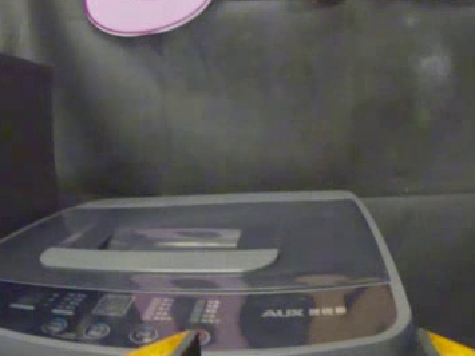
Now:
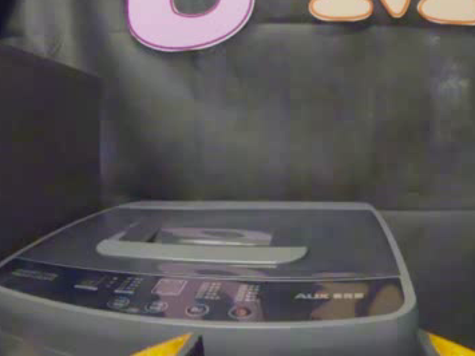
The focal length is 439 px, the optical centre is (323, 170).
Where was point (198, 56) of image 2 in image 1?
[161, 40]
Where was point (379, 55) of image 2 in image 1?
[355, 31]
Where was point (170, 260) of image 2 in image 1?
[123, 271]
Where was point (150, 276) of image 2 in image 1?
[97, 291]
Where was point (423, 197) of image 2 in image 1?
[409, 182]
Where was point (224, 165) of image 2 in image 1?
[192, 156]
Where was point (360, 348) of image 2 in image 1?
out of view
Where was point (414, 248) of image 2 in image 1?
[401, 237]
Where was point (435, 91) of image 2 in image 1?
[417, 68]
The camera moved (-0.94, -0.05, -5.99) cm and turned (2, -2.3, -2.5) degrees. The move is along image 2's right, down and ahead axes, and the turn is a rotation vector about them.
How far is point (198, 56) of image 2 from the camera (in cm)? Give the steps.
Match in image 1: (161, 40)
Lens distortion: too large to triangulate
Depth ≈ 74.2 cm
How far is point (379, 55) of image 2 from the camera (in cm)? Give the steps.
Match in image 1: (355, 31)
Lens distortion: too large to triangulate
Depth ≈ 73.1 cm
